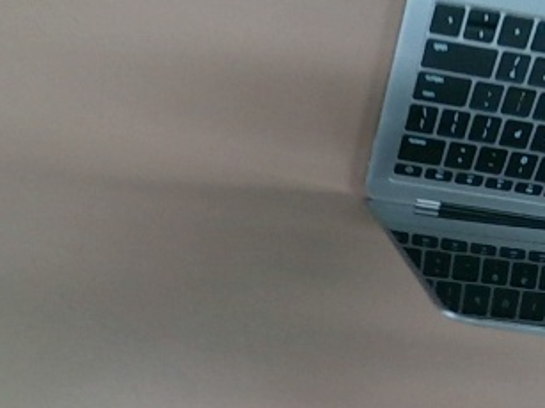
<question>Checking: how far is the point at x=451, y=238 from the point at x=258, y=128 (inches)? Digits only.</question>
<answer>5</answer>
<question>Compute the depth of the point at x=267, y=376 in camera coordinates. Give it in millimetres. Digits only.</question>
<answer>490</answer>
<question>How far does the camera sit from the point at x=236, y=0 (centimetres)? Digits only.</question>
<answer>38</answer>
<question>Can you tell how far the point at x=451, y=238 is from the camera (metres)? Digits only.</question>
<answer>0.43</answer>
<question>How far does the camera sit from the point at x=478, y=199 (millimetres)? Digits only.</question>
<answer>427</answer>
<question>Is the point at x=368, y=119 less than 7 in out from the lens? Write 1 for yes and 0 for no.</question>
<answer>0</answer>
